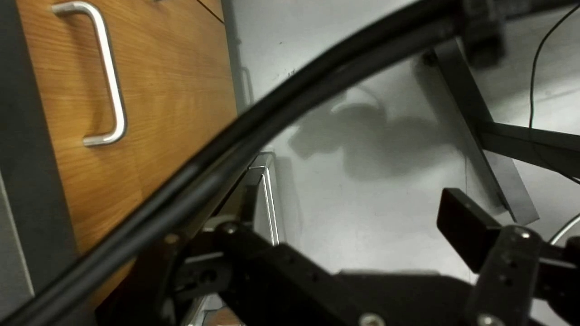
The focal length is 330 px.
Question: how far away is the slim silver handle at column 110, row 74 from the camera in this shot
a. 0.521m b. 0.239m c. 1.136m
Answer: b.

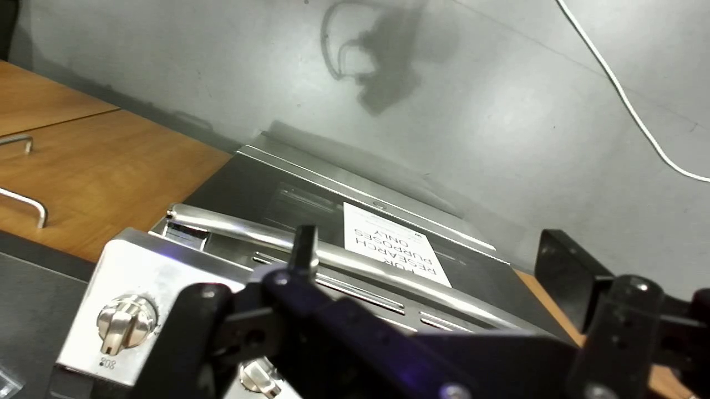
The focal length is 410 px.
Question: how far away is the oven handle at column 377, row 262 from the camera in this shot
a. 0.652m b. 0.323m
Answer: a.

